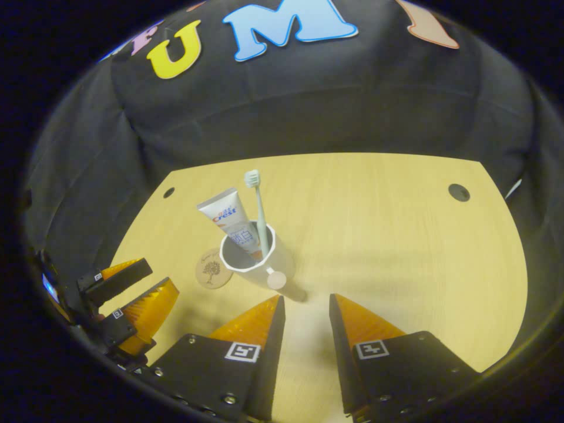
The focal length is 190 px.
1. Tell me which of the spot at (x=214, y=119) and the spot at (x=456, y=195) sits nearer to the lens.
The spot at (x=456, y=195).
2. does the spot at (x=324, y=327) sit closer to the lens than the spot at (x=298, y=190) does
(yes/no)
Yes.
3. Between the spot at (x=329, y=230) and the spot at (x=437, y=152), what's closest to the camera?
The spot at (x=329, y=230).
